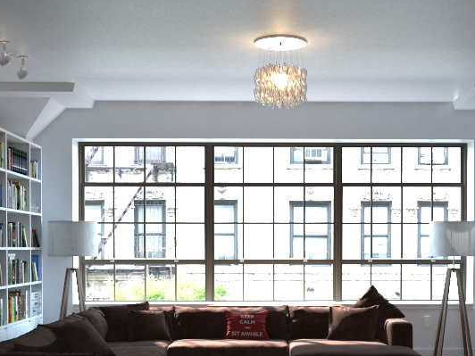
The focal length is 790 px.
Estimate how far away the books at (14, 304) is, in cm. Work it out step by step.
Opposite edges: (15, 291), (15, 321)
True span ≈ 31.4 cm
Span in the image = 321 - 291 = 30 px
Distance from the camera = focal length * true span / span in the image = 790 * 31.4 / 30 = 826.9 cm
